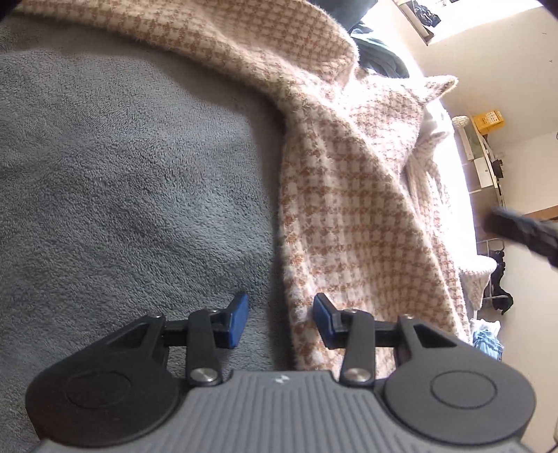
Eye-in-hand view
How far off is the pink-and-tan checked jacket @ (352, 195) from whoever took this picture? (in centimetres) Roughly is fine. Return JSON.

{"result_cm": 19}

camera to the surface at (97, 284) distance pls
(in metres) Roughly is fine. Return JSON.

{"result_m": 0.10}

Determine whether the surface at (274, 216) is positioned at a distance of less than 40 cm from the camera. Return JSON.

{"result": true}

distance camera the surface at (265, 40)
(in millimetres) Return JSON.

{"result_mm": 207}

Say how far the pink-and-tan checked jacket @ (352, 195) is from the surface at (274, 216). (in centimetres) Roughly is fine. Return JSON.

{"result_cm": 6}

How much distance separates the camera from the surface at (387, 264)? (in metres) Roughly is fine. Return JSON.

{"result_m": 0.19}

